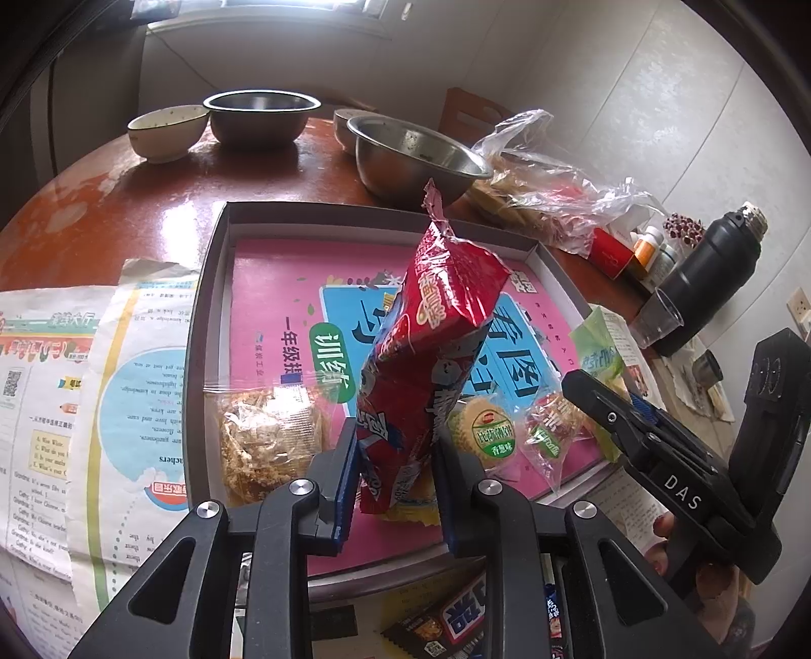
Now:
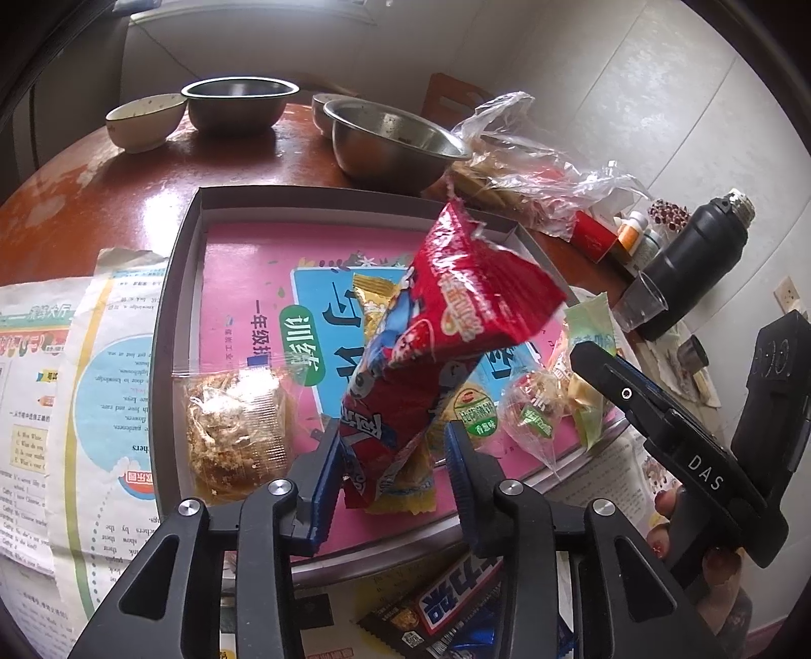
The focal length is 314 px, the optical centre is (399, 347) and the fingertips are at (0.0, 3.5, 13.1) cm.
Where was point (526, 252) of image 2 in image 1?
[545, 269]
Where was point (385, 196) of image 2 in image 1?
[409, 214]
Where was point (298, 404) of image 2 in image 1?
[332, 422]
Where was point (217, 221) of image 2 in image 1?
[244, 236]
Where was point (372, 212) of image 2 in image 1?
[397, 230]
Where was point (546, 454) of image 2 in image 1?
[553, 475]
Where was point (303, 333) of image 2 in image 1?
[333, 351]
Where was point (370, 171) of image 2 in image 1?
[393, 188]
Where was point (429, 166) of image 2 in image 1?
[450, 184]
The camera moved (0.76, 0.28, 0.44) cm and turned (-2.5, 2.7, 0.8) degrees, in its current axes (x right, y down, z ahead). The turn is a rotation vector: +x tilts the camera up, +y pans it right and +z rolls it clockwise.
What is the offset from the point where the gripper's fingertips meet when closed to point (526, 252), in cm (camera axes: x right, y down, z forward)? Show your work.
Same point in image 1: (545, 269)
Lens distortion: too large to triangulate
Estimated depth: about 29.3 cm
Right of the camera: about 13.0 cm
Down from the camera: about -9.8 cm
From the fingertips = (right, down, depth) - fingertips = (13.0, -9.8, 29.3) - (0.0, 3.5, 13.1) = (13.0, -13.3, 16.2) cm
Between the fingers? no
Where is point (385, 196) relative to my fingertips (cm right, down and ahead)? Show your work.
Same point in image 1: (409, 214)
Lens distortion: small
Without the rotation = (409, 214) rotated by (2.5, -2.7, -0.8) degrees = (392, 198)
Parallax in x = 392 - 385 = 7 px, too small to triangulate
Estimated depth: about 22.8 cm
Right of the camera: about -1.1 cm
Down from the camera: about -11.9 cm
From the fingertips = (right, down, depth) - fingertips = (-1.1, -11.9, 22.8) - (0.0, 3.5, 13.1) = (-1.1, -15.4, 9.7) cm
Between the fingers? no
